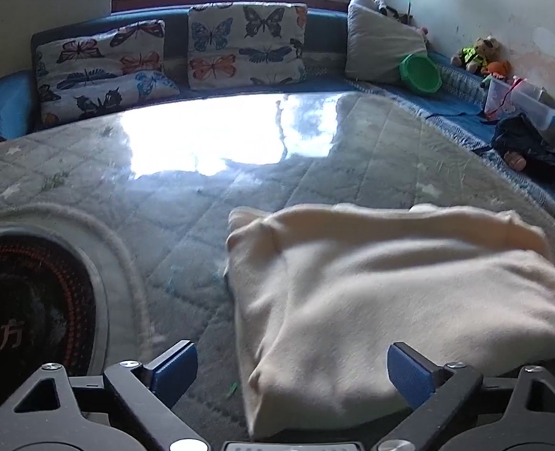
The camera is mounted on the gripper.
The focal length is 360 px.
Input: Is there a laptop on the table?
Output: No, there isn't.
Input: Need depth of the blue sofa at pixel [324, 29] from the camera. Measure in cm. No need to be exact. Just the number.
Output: 178
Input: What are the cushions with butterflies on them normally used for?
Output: They are used to make a seat more comfortable to sit on or lean against.
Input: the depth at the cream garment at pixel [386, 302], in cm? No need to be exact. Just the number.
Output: 19
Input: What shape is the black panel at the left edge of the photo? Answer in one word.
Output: Round
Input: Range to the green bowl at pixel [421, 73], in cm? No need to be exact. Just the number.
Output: 178
